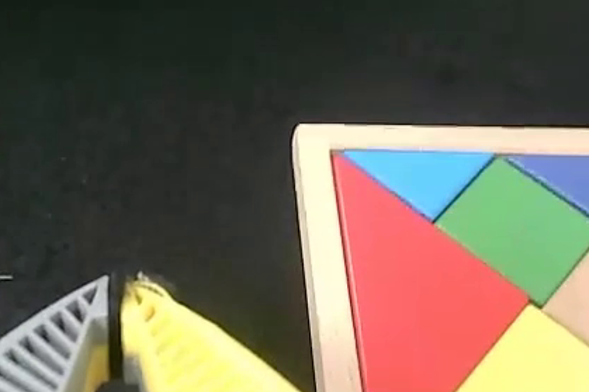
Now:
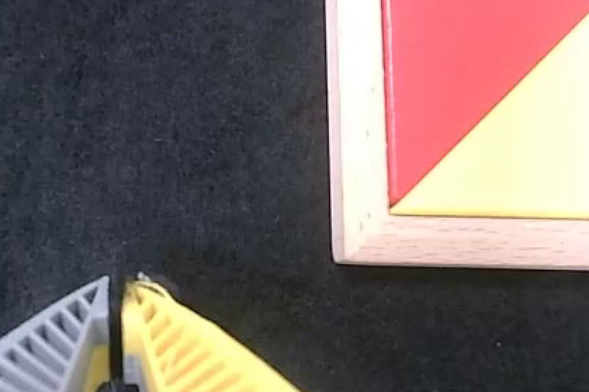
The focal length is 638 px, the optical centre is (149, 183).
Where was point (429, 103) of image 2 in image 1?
[400, 387]
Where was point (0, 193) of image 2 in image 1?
out of view
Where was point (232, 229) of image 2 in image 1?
out of view
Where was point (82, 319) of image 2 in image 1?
on the gripper
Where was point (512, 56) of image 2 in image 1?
[463, 348]
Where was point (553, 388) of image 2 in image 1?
out of view
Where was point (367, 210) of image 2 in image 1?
out of view
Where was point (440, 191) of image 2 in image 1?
out of view
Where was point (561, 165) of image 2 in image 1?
out of view
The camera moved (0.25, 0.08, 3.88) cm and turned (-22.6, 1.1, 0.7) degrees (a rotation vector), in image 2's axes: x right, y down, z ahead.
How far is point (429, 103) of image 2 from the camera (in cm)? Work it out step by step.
Same point in image 1: (400, 387)
Lens distortion: small
With the camera's turn undone = (400, 387) rotated by (22.6, -1.1, -0.7) degrees = (376, 125)
Parallax in x = 376 - 429 = -53 px
Pixels from centre = 376 - 149 = 227 px
Depth = (focal length * move right - pixels from centre * move ahead) / parallax = (638 * 0.25 - 227 * 3.88) / (-53) = (159.5 - 880.76) / (-53) = -721.26 / (-53) = 13.6 cm
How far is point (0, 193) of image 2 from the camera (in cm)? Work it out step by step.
Same point in image 1: out of view, so can't triangulate
Estimated depth ≈ 14.4 cm
